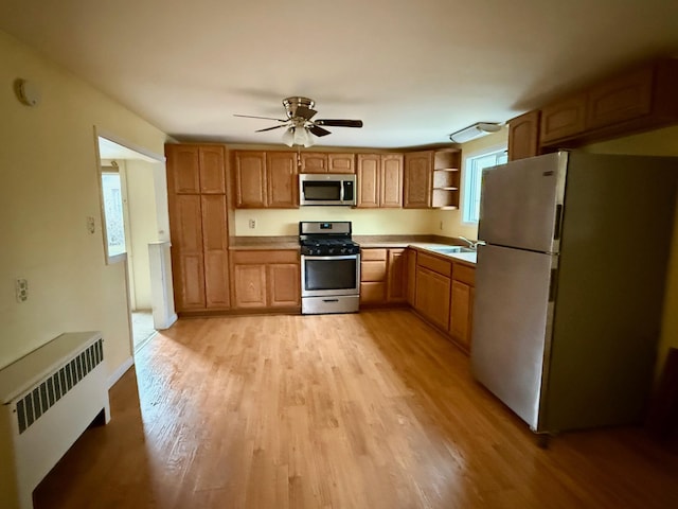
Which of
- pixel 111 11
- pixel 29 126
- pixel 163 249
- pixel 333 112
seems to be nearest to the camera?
pixel 111 11

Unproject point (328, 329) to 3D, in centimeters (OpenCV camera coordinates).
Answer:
(-11, 85, 385)

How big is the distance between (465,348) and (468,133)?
2167 mm

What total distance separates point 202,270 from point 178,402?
2041mm

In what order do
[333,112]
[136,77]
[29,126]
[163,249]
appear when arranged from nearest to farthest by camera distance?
[29,126] → [136,77] → [333,112] → [163,249]

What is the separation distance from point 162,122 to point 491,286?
10.9 feet

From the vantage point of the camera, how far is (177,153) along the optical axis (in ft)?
12.9

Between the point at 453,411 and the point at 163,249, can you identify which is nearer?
the point at 453,411

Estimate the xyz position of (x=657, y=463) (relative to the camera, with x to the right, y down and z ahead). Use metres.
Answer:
(1.71, 1.12, 1.82)

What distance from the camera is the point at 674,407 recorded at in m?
1.97

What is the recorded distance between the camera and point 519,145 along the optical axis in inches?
112

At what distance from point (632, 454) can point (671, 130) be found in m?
1.88

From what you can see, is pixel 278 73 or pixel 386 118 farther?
pixel 386 118

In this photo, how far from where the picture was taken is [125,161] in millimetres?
4215

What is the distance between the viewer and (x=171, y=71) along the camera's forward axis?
208 centimetres

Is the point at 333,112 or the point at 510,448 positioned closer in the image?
the point at 510,448

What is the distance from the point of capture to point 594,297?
76.2 inches

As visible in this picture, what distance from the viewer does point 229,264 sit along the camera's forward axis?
13.7ft

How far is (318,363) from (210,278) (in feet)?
6.39

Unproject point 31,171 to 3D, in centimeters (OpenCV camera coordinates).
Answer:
(-165, -45, 182)

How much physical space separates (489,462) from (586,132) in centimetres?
213

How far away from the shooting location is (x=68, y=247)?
2.12 metres

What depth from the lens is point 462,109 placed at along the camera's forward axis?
9.54 feet
